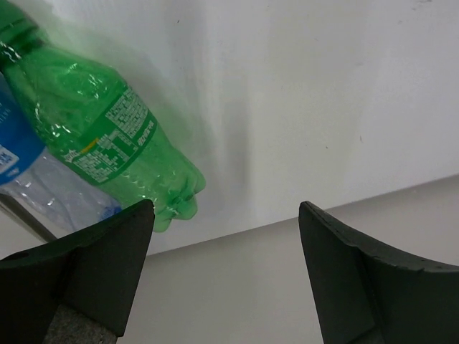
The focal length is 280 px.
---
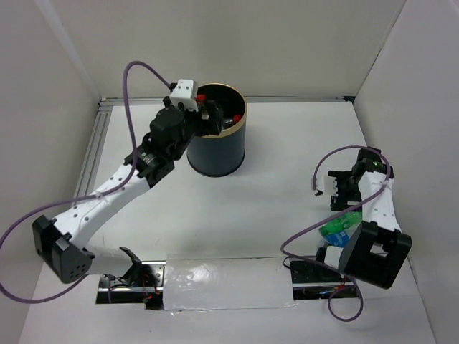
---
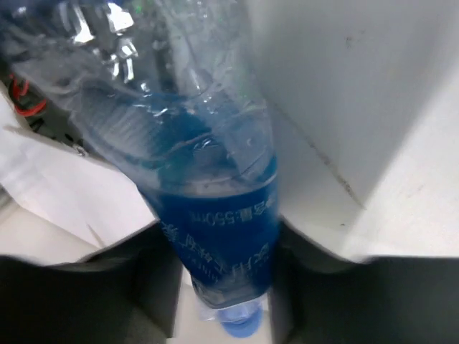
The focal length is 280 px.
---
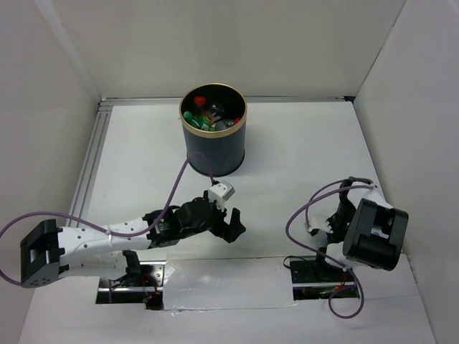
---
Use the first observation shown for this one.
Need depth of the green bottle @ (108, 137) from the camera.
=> The camera is 15.4cm from the green bottle @ (108, 137).
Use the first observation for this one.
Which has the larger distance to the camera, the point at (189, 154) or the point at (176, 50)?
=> I'd go with the point at (189, 154).
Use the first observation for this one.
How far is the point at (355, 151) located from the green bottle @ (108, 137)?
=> My estimate is 24.0cm.
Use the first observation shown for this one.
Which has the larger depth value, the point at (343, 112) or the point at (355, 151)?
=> The point at (355, 151), by depth.
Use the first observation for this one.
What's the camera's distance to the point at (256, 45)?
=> Estimated at 19.0cm.
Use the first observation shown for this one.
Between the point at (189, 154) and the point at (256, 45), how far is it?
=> Just about 10.5cm.
